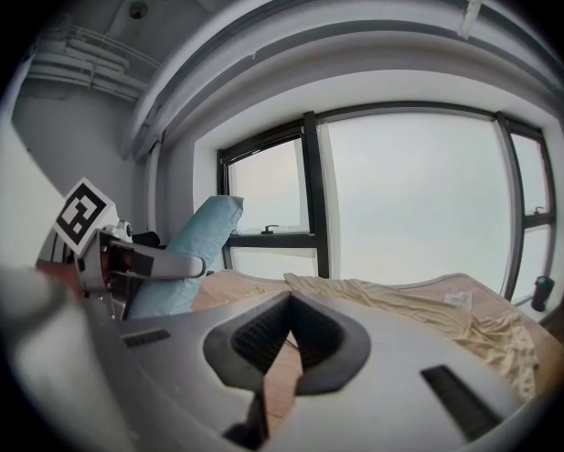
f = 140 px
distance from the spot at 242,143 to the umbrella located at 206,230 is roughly 1.241 meters
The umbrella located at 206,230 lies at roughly 0.168 meters from the camera.
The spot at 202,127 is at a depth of 0.949 meters.
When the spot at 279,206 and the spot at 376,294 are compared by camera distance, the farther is the spot at 279,206.
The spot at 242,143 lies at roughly 1.118 meters from the camera.
